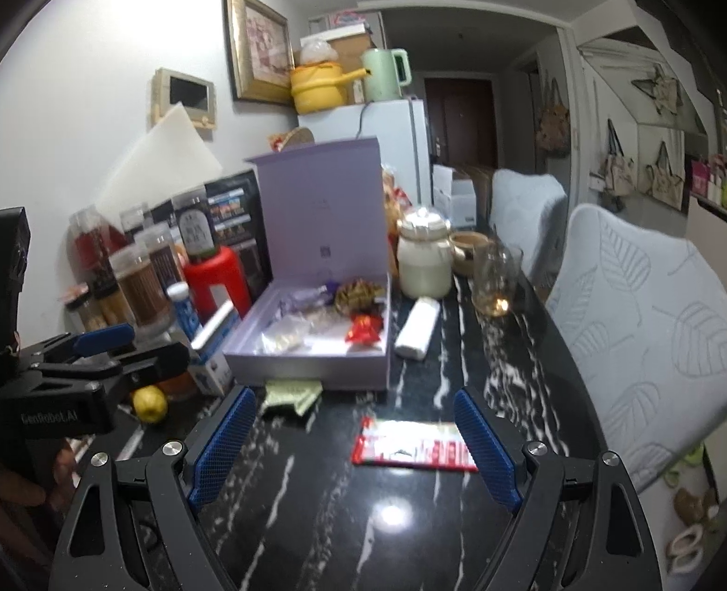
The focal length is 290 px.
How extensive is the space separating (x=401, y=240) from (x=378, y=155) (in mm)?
151

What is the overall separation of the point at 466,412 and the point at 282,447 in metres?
0.258

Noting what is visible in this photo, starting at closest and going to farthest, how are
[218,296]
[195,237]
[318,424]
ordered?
[318,424]
[195,237]
[218,296]

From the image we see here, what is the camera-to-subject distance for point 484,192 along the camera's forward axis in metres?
0.975

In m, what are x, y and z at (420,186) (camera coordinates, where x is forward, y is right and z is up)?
(1.088, 0.231, 0.440)

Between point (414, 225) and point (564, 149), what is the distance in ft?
6.539

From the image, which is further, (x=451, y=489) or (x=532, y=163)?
(x=532, y=163)

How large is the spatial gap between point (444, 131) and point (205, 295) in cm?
390.6

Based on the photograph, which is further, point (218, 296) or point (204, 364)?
point (218, 296)

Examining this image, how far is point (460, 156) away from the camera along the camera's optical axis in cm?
344.7

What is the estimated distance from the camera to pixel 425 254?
0.465 m

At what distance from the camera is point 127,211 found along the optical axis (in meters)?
0.334

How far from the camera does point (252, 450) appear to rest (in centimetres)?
28.2

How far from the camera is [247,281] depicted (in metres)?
0.536

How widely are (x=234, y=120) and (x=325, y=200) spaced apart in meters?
0.587

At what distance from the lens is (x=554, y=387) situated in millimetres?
307

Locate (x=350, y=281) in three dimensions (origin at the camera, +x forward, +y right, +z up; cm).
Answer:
(52.9, -2.3, 2.6)

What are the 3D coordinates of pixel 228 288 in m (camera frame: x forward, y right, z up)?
(0.427, -0.217, 0.013)

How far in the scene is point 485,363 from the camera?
0.369 m

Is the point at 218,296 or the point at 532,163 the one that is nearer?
the point at 218,296

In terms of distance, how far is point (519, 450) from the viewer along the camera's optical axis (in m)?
0.069

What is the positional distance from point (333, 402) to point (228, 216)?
38.6 cm

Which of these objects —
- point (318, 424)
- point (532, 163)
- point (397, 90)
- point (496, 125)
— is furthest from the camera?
point (496, 125)
